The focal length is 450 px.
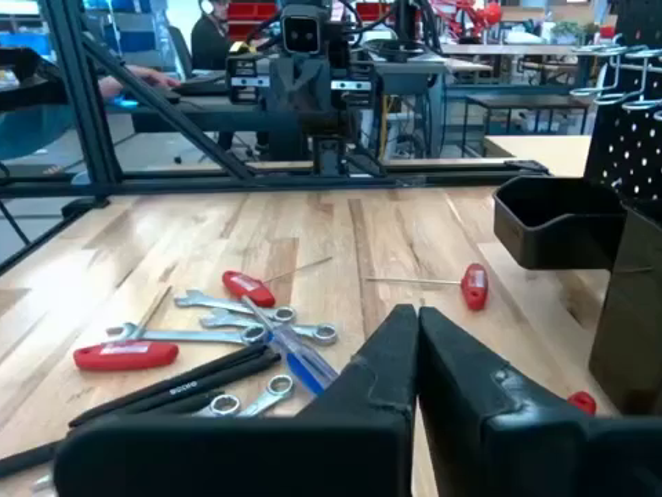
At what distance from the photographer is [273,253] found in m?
0.49

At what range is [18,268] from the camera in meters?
0.48

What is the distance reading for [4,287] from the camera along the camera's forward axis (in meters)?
0.45

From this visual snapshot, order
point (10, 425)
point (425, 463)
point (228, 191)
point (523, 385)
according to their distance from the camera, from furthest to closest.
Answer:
point (228, 191) → point (10, 425) → point (425, 463) → point (523, 385)

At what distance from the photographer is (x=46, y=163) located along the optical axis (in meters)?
0.80

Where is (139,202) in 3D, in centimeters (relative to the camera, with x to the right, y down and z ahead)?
(-25.7, -6.3, 63.3)

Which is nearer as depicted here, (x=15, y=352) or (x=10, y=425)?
(x=10, y=425)

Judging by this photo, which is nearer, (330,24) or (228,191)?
(330,24)

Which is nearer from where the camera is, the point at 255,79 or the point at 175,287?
the point at 175,287

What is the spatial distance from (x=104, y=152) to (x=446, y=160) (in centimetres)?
54.3

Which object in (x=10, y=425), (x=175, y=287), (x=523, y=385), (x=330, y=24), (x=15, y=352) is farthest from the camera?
(x=330, y=24)

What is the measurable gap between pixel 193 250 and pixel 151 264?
4.5cm

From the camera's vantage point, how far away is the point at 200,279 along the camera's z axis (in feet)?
1.47

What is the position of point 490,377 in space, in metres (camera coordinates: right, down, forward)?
(0.025, 0.020, 0.067)

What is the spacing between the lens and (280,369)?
0.33m

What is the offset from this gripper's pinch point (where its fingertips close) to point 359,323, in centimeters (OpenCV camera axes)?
(0.3, 4.3, 26.3)

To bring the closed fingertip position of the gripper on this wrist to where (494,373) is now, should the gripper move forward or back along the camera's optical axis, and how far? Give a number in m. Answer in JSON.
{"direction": "back", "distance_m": 0.039}

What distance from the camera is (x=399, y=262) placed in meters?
0.46

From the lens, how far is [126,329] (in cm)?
37.3

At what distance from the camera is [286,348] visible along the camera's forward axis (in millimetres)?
348

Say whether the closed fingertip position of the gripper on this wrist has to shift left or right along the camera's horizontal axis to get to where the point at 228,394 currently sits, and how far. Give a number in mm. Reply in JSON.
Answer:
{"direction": "left", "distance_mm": 91}

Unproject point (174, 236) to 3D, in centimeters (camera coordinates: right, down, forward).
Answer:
(-17.9, -1.4, 53.6)

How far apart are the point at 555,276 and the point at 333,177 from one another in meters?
0.37

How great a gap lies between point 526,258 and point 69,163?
0.75 m

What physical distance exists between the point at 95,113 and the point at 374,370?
2.440 ft

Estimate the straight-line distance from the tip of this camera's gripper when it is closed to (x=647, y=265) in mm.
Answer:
219

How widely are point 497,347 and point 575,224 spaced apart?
119mm
